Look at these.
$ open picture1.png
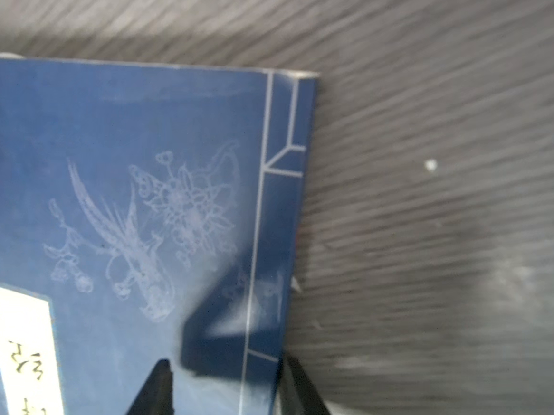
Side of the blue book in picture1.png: left.
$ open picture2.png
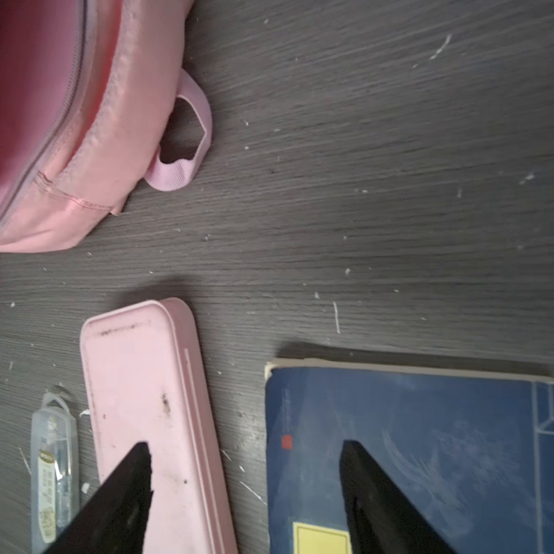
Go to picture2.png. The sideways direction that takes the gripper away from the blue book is left.
